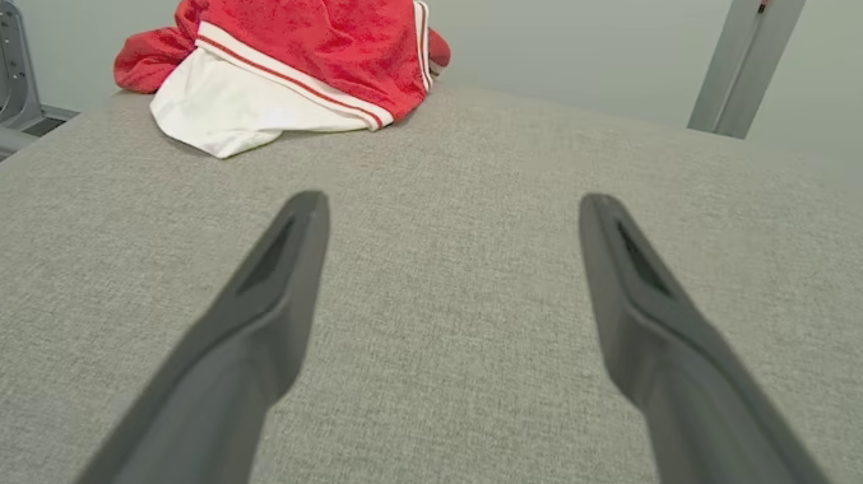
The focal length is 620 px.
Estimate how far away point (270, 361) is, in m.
0.077
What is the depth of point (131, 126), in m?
0.397
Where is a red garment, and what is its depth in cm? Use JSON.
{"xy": [338, 32], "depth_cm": 44.2}
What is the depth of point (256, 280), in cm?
8.3
